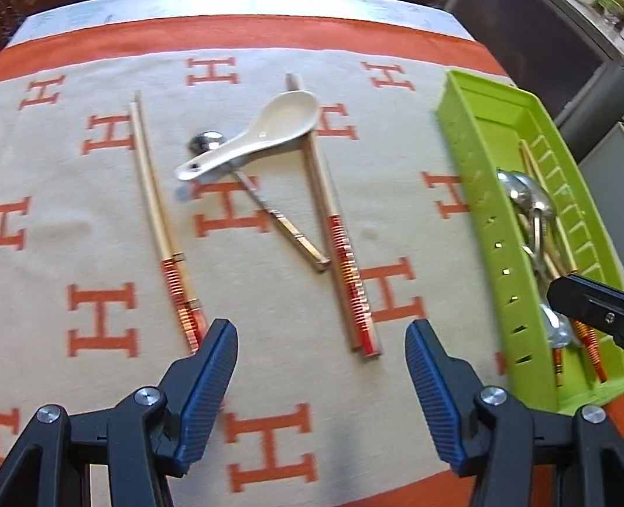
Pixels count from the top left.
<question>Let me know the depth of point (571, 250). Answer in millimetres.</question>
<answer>259 mm</answer>
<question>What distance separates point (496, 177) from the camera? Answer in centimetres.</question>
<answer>22.5 cm</answer>
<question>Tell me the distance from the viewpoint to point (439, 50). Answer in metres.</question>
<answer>0.378 m</answer>
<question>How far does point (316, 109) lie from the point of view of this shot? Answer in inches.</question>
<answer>10.1 in</answer>
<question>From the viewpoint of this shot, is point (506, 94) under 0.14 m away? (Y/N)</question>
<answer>N</answer>
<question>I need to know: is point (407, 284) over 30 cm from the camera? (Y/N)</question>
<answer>N</answer>
